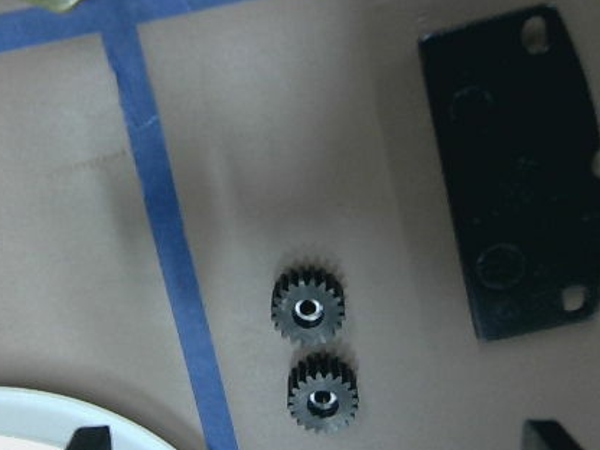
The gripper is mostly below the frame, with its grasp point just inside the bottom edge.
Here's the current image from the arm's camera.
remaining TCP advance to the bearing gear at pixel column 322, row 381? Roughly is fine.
Around 4 centimetres forward.
